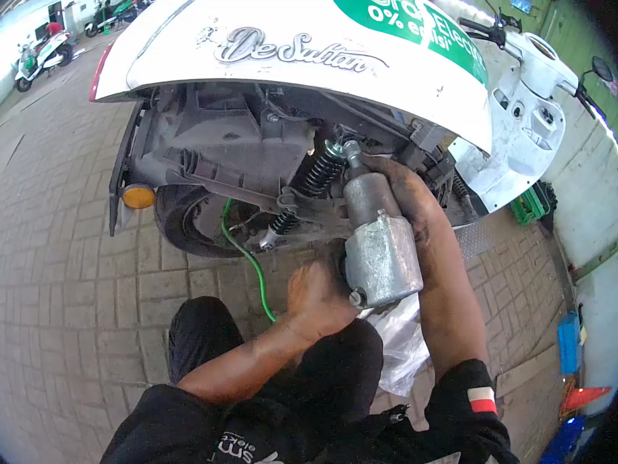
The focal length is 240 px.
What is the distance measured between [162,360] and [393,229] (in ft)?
2.74

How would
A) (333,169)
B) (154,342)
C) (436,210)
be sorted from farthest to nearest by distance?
1. (154,342)
2. (333,169)
3. (436,210)

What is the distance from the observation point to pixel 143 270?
0.75 metres

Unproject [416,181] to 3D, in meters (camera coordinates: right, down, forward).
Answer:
(0.123, -0.057, 0.248)

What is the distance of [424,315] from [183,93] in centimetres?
49.2

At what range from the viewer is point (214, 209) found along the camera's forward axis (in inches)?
20.54

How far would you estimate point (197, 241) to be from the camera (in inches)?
24.18

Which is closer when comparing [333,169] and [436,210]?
[436,210]

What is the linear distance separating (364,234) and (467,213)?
822 millimetres

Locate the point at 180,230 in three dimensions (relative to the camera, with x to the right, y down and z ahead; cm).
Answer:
(-32.3, -0.4, 53.9)

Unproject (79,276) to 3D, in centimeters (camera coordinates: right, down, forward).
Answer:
(-95.5, 19.2, 63.1)

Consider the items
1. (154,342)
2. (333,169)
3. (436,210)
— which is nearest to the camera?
(436,210)

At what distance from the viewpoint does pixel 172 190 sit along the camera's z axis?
0.43 metres

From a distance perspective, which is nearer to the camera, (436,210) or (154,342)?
(436,210)

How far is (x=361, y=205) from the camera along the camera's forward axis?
254 millimetres

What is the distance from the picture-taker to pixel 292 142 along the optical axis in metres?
0.31

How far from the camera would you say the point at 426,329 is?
0.30 m

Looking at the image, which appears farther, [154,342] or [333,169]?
[154,342]

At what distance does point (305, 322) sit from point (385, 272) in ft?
0.34

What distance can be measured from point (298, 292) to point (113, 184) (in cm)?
30.8

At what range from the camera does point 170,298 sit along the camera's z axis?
2.502 ft

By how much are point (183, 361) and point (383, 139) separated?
0.62 meters

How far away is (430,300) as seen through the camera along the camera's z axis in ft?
0.92
